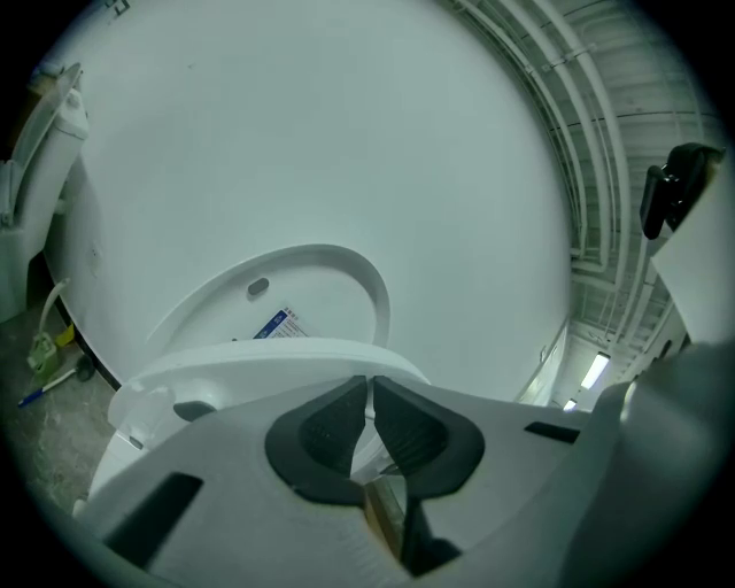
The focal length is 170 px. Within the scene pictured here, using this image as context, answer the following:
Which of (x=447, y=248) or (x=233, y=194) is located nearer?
(x=233, y=194)

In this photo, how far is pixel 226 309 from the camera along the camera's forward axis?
10.07 inches

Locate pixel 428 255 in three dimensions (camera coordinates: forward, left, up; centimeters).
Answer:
(43.0, -16.1, 9.3)

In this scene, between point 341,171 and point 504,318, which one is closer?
point 341,171

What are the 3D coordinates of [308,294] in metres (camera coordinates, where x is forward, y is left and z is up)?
(0.328, 0.115, -0.007)

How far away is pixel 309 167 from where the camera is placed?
288mm

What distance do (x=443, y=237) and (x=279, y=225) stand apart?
39.9 cm

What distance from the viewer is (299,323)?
0.325 metres

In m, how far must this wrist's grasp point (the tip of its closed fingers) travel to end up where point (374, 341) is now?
0.303

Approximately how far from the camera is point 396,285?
41.5 cm

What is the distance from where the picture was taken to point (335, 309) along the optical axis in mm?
360

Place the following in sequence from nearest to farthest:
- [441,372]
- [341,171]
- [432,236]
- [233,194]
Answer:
[233,194] → [341,171] → [432,236] → [441,372]

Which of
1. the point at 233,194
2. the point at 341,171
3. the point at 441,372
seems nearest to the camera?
the point at 233,194

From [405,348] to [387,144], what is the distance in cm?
53.0

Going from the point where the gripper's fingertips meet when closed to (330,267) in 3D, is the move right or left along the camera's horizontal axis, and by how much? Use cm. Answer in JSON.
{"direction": "left", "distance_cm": 8.2}

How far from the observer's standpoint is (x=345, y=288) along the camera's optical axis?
0.364 meters

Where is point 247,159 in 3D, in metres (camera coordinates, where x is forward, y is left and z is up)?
(0.240, 0.226, 0.251)

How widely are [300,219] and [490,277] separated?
2.083 ft

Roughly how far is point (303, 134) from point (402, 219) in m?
0.281

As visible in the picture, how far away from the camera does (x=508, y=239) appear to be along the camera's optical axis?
553 millimetres

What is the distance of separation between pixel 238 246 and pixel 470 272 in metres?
0.613

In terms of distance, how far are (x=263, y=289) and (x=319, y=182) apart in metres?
0.235

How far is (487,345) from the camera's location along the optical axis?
0.641 m

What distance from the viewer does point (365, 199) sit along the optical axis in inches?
13.46

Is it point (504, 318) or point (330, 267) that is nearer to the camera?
point (330, 267)

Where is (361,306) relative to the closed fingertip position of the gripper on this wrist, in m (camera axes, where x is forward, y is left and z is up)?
(0.277, 0.021, 0.020)

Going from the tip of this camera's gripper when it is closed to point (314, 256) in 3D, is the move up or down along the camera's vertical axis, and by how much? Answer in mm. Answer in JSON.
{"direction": "up", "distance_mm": 119}
